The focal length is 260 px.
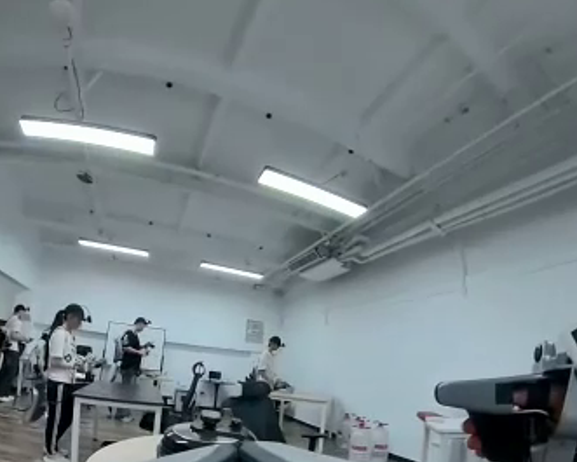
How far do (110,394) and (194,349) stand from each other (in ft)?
12.010

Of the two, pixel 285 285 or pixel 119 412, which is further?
pixel 285 285

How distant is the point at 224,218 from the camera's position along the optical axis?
15.053ft

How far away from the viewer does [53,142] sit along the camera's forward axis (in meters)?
2.699

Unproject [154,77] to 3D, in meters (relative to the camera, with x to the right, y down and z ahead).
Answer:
(-1.260, -1.652, 2.454)

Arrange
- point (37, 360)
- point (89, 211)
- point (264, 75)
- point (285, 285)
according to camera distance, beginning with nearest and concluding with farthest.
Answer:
point (37, 360), point (264, 75), point (89, 211), point (285, 285)

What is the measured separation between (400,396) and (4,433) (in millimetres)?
5202

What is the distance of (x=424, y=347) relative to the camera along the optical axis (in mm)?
3209

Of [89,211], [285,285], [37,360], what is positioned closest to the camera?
[37,360]

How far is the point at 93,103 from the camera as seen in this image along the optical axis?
8.304 feet

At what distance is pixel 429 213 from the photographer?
3.713 m

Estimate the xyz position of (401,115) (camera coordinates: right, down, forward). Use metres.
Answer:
(1.296, -1.345, 3.059)

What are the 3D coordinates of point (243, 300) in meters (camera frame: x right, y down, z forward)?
(-1.066, 1.648, 6.101)

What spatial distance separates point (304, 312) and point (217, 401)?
2884 millimetres

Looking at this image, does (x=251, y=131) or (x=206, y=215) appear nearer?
(x=251, y=131)

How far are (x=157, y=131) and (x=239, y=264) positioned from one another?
3.469 metres

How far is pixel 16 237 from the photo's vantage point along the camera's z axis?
3.296m

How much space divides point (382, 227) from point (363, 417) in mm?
3038

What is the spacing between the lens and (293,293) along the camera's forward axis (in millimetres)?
6371

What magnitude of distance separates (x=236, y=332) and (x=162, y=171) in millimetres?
3938

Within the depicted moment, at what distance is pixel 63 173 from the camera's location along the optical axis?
10.622ft

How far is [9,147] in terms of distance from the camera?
98.78 inches

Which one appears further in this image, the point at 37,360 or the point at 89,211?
the point at 89,211
